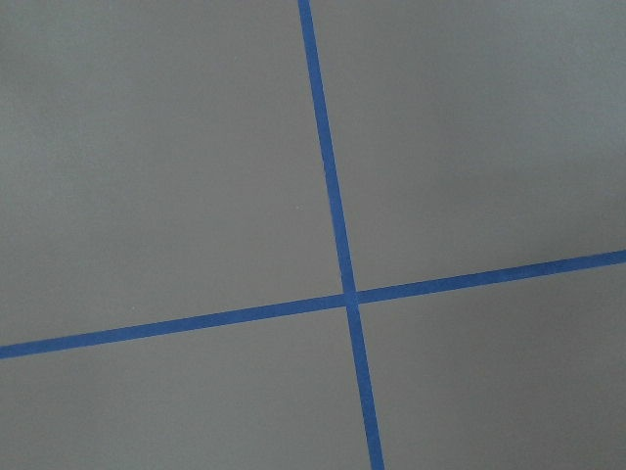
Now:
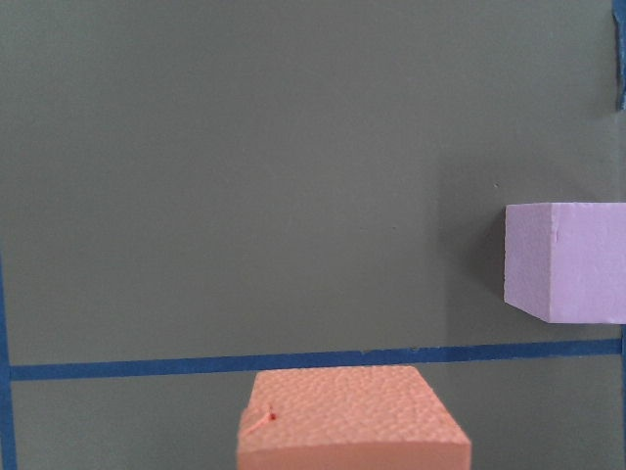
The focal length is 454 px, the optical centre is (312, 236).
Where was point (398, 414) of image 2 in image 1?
out of view
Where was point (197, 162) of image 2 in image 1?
[488, 115]
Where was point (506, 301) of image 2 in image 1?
out of view
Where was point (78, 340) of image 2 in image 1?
[409, 267]
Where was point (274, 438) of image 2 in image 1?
out of view
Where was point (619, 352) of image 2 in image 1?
out of view
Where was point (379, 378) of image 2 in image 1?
out of view
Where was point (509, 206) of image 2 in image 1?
out of view
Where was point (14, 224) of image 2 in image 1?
[345, 180]
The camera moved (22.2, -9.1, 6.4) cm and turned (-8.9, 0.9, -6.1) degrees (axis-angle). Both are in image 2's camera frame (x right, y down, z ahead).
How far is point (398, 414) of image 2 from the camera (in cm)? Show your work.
In image 1: out of view, so can't triangulate
Depth ≈ 11.0 cm
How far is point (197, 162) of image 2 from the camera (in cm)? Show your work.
In image 1: (488, 115)
Lens distortion: small
Corrected for the turn = (488, 115) rotated by (8.9, -0.9, 6.1) degrees = (505, 57)
Disparity in x = 505 − 197 = 308 px
Pixels from centre = 505 − 312 = 193 px
Depth = (focal length × move right − pixels from centre × move ahead) / disparity = (454 × 22.2 − 193 × 6.4) / 308 = (10078.8 − 1235.2) / 308 = 8843.6 / 308 = 28.7 cm
